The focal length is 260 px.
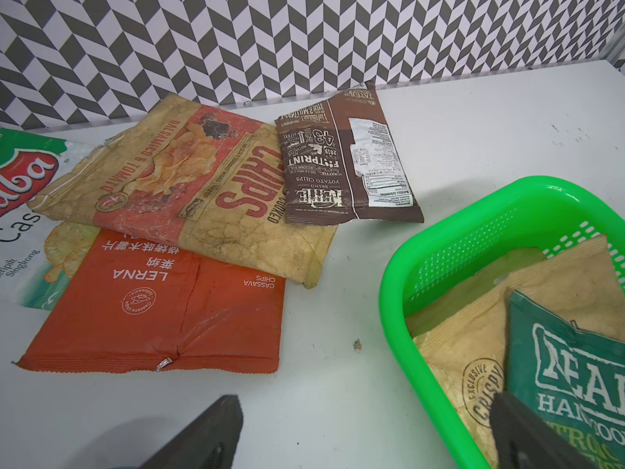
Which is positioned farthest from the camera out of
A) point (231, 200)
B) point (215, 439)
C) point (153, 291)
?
point (231, 200)

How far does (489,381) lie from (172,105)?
470 mm

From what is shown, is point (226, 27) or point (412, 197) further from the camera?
point (226, 27)

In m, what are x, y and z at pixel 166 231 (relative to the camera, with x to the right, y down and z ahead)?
(-0.138, -0.001, 0.280)

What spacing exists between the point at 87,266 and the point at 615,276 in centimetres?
49.4

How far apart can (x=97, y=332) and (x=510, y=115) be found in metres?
0.64

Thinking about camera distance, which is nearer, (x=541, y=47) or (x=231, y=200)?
(x=231, y=200)

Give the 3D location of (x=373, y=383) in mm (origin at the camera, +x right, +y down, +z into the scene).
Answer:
(60, 134, 241)

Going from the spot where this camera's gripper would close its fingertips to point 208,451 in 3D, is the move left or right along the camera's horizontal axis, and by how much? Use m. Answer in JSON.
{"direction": "left", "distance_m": 0.043}

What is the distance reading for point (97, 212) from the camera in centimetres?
29.4

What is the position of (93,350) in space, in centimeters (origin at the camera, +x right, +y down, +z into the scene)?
(-17.8, 9.1, 24.3)

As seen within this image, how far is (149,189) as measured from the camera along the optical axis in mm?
310

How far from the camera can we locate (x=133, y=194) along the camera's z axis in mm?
308

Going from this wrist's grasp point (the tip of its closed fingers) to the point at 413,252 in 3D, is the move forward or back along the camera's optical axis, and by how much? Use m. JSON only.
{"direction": "forward", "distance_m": 0.116}

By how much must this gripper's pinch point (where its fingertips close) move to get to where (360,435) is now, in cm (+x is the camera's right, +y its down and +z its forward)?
(2.9, 11.3, 13.1)

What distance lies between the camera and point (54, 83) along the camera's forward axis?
0.39 meters

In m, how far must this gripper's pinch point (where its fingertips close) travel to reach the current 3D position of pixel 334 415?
0.17

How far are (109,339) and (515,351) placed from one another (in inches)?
13.42

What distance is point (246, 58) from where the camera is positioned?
404mm

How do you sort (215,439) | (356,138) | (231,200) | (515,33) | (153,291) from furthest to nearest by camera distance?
(515,33), (356,138), (231,200), (153,291), (215,439)

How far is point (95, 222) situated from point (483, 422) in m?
0.38

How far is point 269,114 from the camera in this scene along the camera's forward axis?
0.42 metres

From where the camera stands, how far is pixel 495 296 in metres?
0.20

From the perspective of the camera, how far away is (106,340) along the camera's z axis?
0.25 meters

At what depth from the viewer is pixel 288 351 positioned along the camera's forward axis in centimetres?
26.0

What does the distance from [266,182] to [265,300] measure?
126 millimetres
